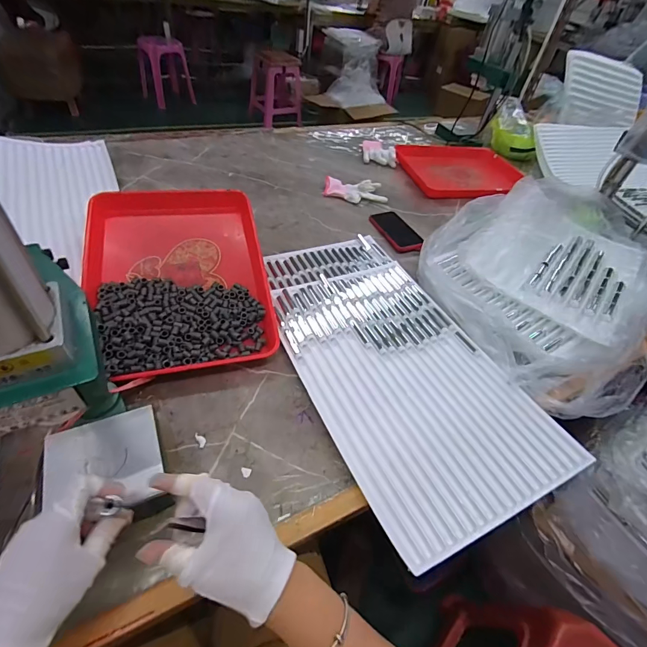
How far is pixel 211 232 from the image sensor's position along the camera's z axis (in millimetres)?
749

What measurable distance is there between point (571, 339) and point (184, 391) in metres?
0.70

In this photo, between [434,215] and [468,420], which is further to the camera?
[434,215]

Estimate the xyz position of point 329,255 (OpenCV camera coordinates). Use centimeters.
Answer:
(1.4, -15.2, 81.9)

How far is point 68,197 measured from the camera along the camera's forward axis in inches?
30.70

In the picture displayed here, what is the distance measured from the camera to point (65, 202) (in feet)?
2.51

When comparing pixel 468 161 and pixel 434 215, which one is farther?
pixel 468 161

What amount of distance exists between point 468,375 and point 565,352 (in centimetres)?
19.1

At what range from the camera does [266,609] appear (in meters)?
0.29

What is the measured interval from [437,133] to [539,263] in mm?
964

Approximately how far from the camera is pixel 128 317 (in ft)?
1.95

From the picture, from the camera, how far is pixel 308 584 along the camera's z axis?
0.33m

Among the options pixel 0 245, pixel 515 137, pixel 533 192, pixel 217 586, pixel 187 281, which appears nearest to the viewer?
pixel 0 245

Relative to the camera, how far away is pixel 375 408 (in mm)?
559

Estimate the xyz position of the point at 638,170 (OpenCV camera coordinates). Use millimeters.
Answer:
(841, -407, 975)

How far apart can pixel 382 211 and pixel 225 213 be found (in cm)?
43.7

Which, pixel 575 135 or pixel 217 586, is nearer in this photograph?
pixel 217 586

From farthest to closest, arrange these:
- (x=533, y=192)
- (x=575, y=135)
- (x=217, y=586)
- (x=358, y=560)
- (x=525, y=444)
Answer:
1. (x=575, y=135)
2. (x=358, y=560)
3. (x=533, y=192)
4. (x=525, y=444)
5. (x=217, y=586)

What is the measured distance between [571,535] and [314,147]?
1.28m

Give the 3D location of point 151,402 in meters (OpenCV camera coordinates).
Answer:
(-0.251, 0.115, 0.534)

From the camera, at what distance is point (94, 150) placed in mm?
888

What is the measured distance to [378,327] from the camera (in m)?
0.67

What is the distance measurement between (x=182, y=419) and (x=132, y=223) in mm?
417
